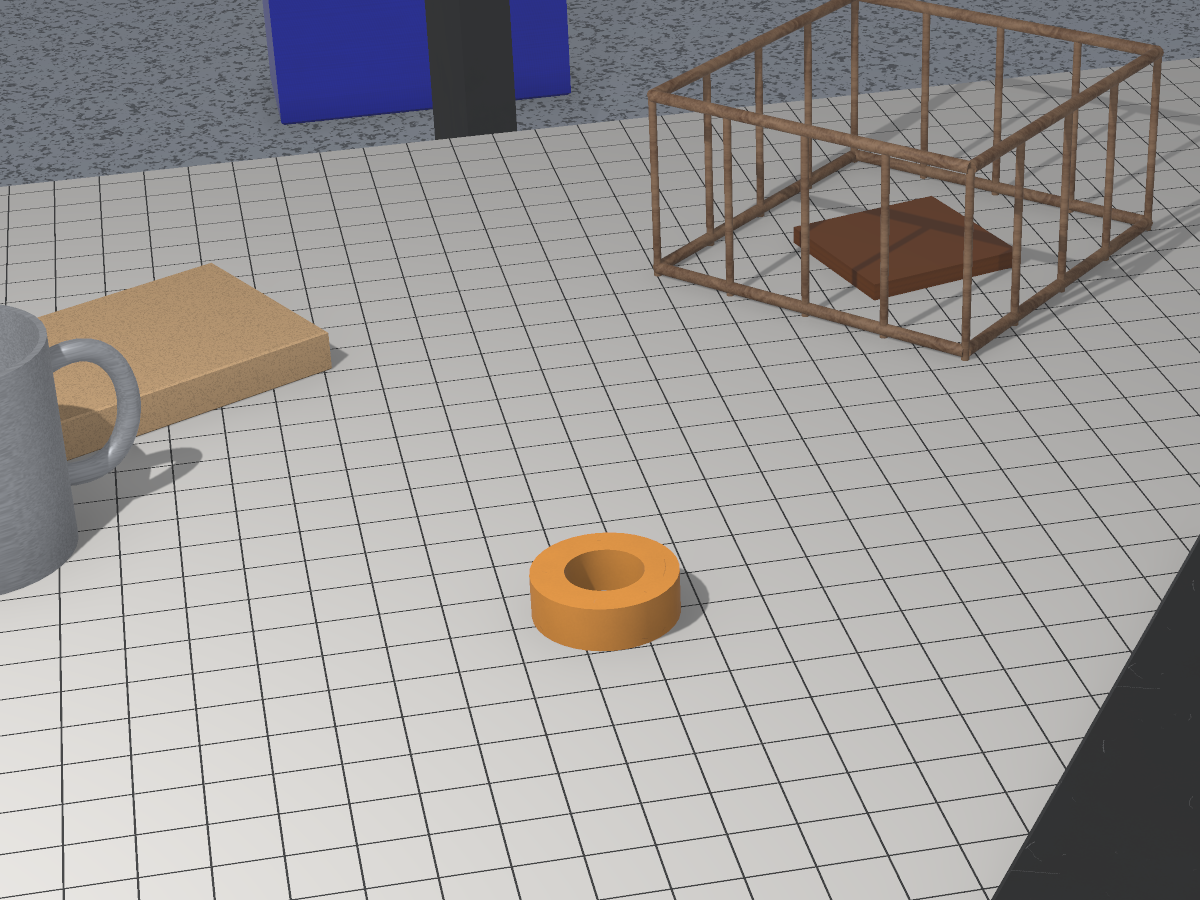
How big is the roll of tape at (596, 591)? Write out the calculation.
Real size: about 5.8 cm
Edges: (530, 594), (679, 589)
Size in pixels = sqrt((679 - 530)^2 + (594 - 589)^2) = 149 px
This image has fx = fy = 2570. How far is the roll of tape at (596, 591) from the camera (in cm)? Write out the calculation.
Depth = focal length * real size / size in pixels = 2570 * 5.8 / 149 = 100.0 cm
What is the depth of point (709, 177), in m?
1.326
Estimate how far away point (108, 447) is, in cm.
110.1
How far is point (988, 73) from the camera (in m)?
3.359
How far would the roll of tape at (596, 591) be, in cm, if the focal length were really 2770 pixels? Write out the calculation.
Depth = focal length * real size / size in pixels = 2770 * 5.8 / 149 = 107.8 cm
